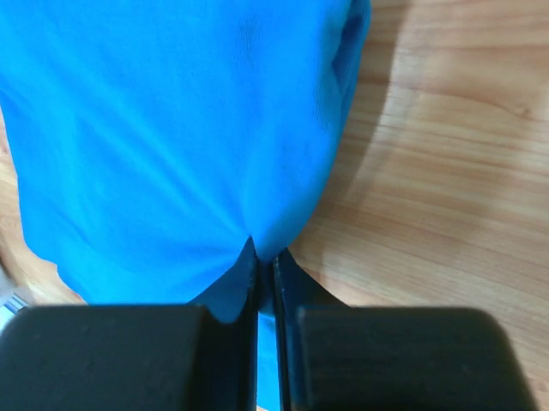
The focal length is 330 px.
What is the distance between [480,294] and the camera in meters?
0.110

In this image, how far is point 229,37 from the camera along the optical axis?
10.9cm

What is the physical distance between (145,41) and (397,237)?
0.120 metres

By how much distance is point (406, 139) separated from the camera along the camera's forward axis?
10.1cm

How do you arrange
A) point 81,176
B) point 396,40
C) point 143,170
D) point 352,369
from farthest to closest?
point 81,176, point 143,170, point 396,40, point 352,369

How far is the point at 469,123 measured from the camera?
90mm

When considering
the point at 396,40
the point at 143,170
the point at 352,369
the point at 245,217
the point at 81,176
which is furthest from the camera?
the point at 81,176

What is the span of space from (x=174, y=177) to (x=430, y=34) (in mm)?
112

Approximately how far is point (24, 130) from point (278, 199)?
0.589 feet

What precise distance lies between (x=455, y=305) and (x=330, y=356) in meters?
0.106

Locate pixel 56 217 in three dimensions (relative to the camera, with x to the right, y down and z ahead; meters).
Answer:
(-0.145, 0.009, 0.222)

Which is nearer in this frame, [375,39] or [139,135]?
[375,39]

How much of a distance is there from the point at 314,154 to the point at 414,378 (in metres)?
0.085

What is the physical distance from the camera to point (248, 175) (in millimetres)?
129

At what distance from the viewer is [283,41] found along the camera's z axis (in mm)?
101

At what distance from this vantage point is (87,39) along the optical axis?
5.64 inches

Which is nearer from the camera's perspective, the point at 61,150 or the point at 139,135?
the point at 139,135

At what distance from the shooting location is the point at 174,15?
116 mm

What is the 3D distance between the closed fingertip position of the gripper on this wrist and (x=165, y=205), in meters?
0.055

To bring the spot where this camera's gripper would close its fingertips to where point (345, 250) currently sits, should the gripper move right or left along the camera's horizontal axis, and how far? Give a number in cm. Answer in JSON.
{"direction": "right", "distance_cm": 3.1}

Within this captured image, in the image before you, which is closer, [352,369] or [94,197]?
[352,369]

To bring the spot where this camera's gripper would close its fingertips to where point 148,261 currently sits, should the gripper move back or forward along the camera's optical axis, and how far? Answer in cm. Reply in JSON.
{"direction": "forward", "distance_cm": 3.9}

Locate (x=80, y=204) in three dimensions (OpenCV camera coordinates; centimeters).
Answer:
(-11.4, 0.0, 19.8)

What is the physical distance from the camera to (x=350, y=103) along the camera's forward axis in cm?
10.3

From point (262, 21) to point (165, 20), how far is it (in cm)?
4.0

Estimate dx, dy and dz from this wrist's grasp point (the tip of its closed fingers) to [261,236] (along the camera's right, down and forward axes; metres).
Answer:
(-0.003, -0.008, -0.022)

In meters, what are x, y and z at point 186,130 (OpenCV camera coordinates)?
(-0.035, -0.030, 0.137)
